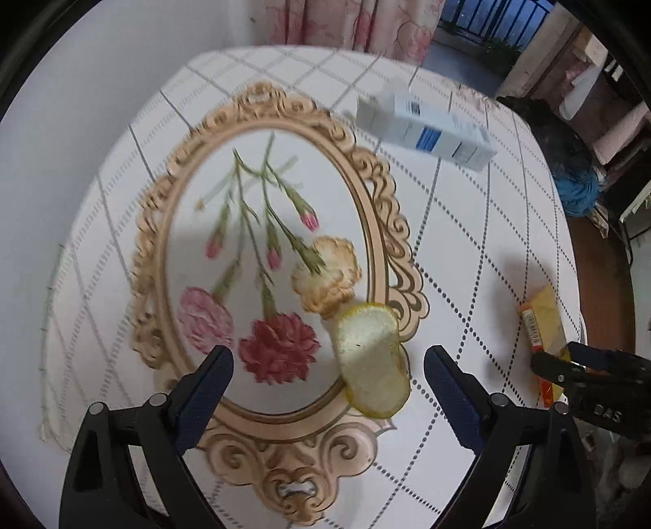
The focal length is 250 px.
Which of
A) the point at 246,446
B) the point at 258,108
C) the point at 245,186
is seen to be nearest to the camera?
the point at 246,446

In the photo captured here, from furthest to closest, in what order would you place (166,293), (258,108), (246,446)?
(258,108)
(166,293)
(246,446)

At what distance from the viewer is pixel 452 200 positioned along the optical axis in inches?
7.12

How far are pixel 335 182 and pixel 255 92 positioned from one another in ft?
0.496

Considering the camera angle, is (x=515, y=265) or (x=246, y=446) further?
(x=515, y=265)

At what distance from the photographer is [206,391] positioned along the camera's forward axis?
0.262 ft

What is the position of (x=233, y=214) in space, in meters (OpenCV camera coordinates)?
(-0.066, -0.043, 0.164)

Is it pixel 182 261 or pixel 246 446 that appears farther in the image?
pixel 182 261

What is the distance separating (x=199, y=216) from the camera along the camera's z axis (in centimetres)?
16.2

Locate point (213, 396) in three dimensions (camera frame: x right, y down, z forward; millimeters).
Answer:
(-46, 49, 85)

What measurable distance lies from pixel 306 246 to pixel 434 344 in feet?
0.344

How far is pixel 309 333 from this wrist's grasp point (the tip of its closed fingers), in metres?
0.020

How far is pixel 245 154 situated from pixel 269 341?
0.478ft

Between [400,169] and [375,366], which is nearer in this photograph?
[375,366]

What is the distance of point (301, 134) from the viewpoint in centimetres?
18.7

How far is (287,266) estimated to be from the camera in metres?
0.157

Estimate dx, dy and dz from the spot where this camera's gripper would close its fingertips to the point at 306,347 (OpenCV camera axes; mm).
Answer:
(-12, 8, 15)

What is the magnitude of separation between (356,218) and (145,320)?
0.548 feet

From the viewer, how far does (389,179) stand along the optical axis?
18.0 cm

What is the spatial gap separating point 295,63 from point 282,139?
15.5cm

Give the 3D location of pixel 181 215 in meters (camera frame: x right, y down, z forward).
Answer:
(-0.110, -0.046, 0.162)

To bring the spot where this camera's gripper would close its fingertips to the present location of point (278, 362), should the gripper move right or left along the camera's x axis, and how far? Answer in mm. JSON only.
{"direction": "left", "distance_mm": 29}

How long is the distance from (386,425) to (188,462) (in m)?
0.139

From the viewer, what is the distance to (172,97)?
20.2 cm

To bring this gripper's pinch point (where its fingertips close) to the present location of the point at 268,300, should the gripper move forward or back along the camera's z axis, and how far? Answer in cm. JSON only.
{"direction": "forward", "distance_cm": 2.0}

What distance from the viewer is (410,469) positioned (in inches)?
4.91

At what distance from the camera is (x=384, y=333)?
0.149 meters
